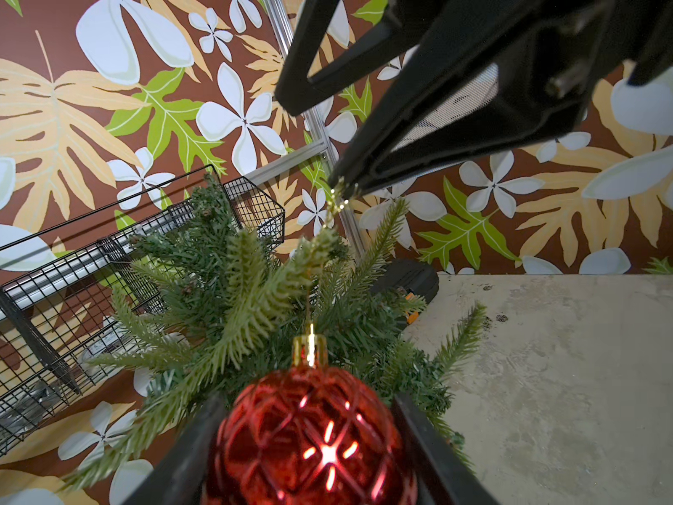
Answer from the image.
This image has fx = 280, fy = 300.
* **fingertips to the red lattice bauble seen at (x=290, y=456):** 3.2 cm
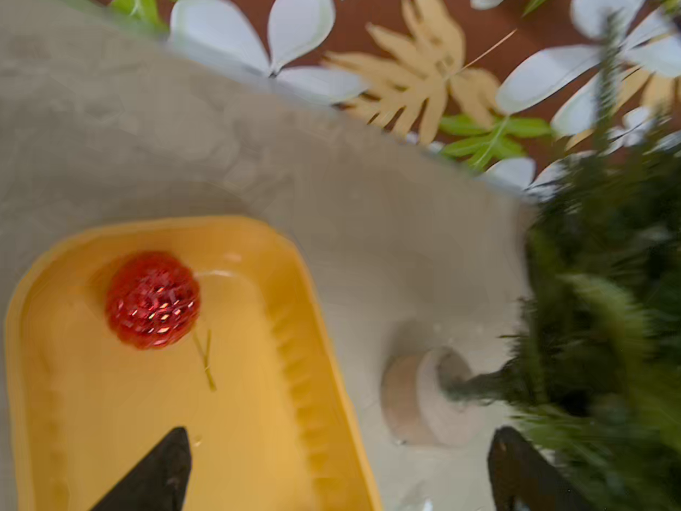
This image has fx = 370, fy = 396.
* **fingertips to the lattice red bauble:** 17.8 cm
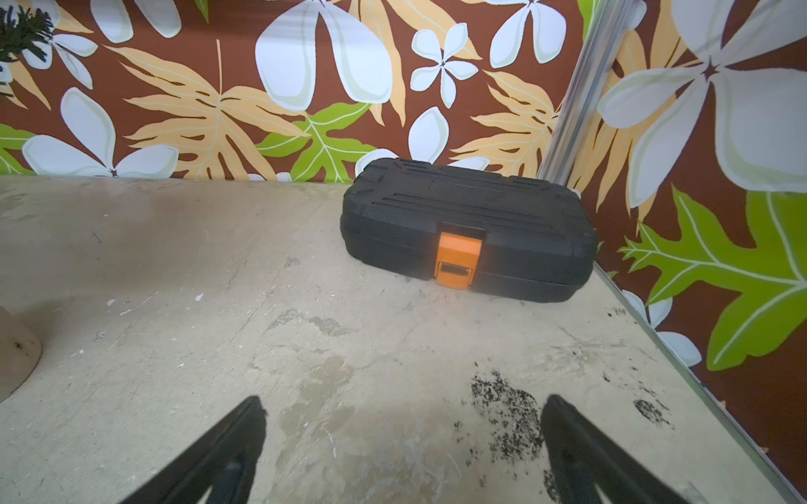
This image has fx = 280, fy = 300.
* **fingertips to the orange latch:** 17.2 cm
